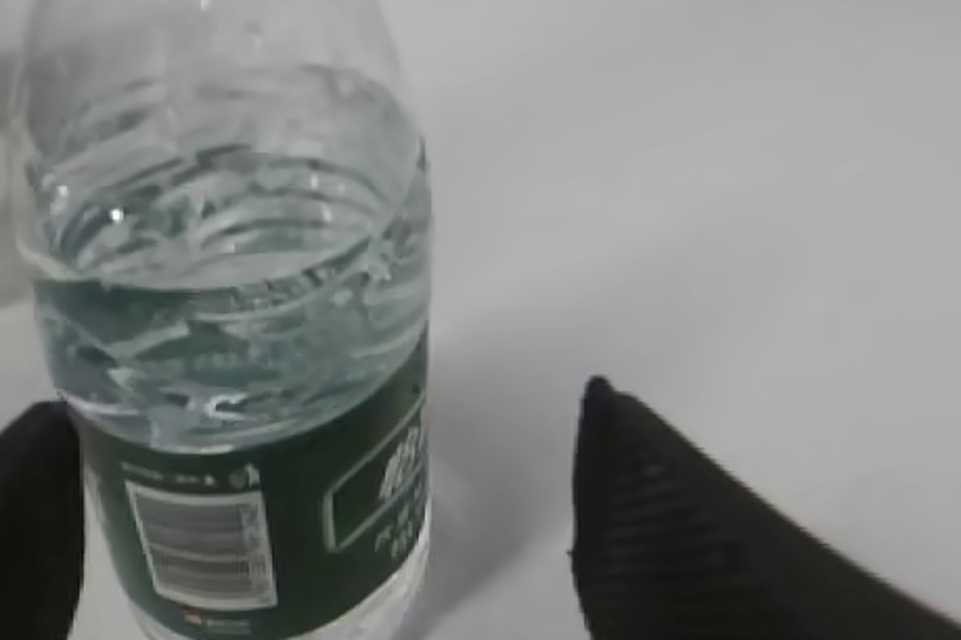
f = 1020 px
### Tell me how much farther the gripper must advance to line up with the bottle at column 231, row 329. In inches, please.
0.9 in

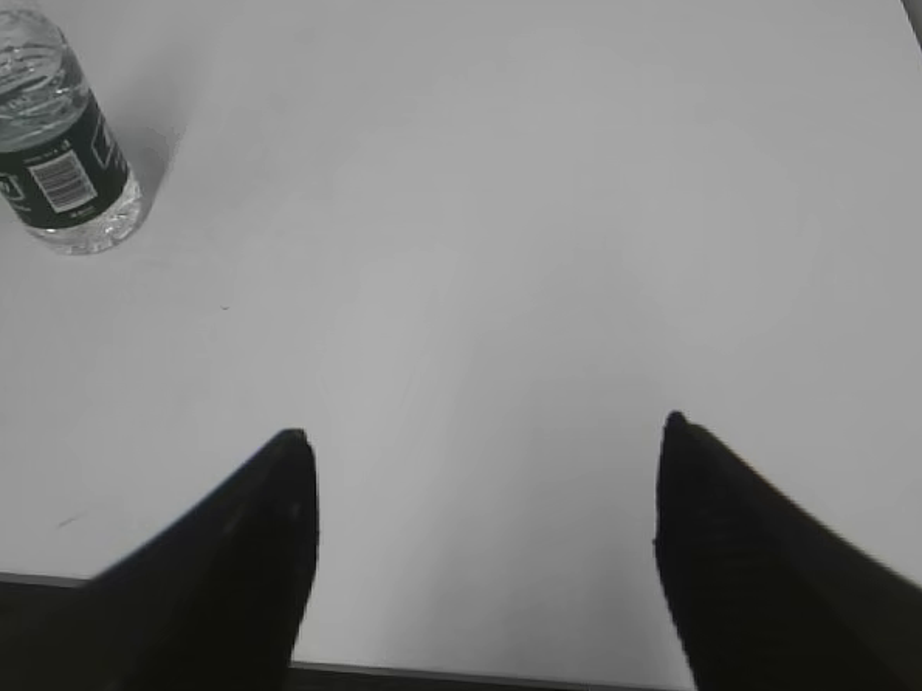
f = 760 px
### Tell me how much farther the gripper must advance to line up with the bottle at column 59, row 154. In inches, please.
10.4 in

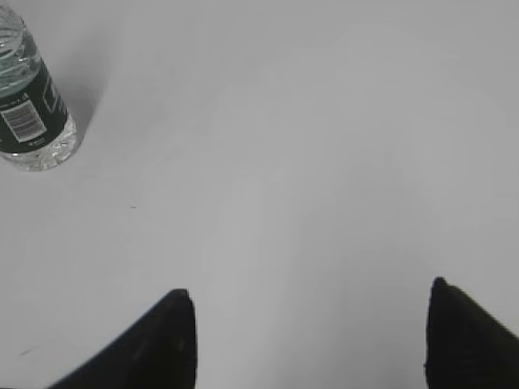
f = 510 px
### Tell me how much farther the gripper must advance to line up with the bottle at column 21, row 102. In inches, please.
10.3 in

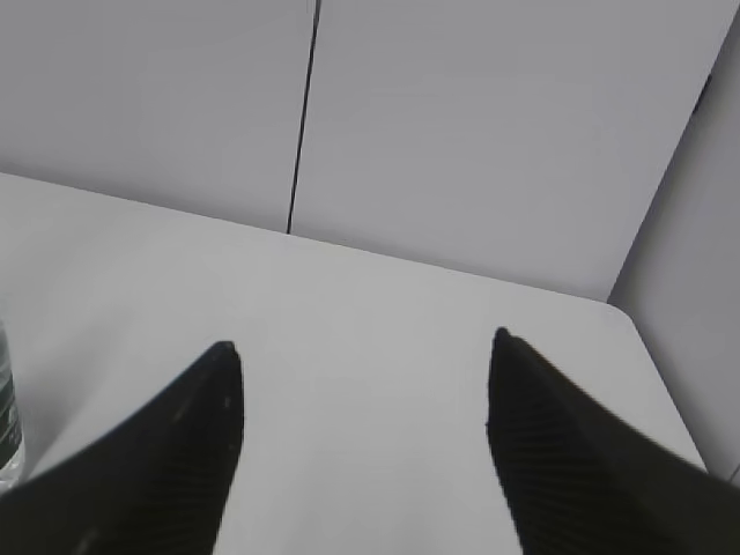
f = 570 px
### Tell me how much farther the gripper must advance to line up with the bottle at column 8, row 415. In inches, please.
6.0 in

